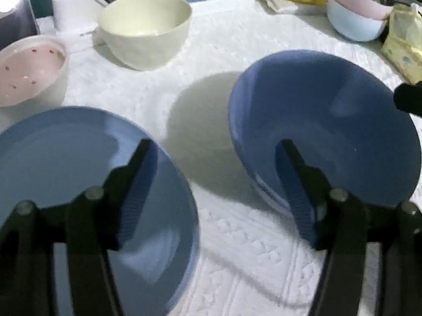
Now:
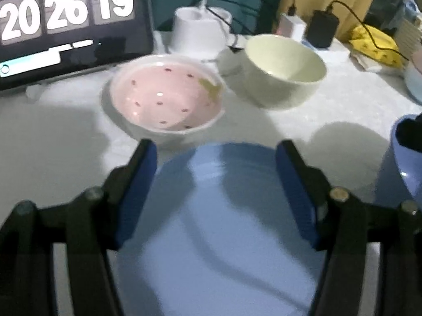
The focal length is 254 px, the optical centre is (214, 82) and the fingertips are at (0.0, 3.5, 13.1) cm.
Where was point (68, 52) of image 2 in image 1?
out of view
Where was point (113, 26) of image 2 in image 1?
out of view
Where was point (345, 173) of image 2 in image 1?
[215, 125]
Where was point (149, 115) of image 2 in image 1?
[23, 95]
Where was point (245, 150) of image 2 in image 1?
[71, 114]
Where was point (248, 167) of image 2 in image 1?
[71, 130]
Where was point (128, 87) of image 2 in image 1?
[1, 74]
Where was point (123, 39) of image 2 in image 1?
[10, 32]
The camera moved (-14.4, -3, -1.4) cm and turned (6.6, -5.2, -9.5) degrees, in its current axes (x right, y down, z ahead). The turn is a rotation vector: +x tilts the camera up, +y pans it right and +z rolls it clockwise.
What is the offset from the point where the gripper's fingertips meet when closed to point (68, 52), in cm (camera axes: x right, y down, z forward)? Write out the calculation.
Match in image 1: out of view, so can't triangulate
Depth ≈ 29.7 cm
Right of the camera ≈ -19.5 cm
Down from the camera ≈ -3.9 cm
Offset = (right, down, depth) - fingertips = (-19.5, -3.9, 29.7) - (0.0, 3.5, 13.1) = (-19.5, -7.4, 16.6) cm
Would the fingertips close on that exact spot? no
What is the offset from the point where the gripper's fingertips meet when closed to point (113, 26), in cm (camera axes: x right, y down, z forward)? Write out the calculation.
Match in image 1: out of view, so can't triangulate
Depth ≈ 32.9 cm
Right of the camera ≈ -14.1 cm
Down from the camera ≈ -7.8 cm
Offset = (right, down, depth) - fingertips = (-14.1, -7.8, 32.9) - (0.0, 3.5, 13.1) = (-14.1, -11.3, 19.8) cm
Would the fingertips close on that exact spot? no
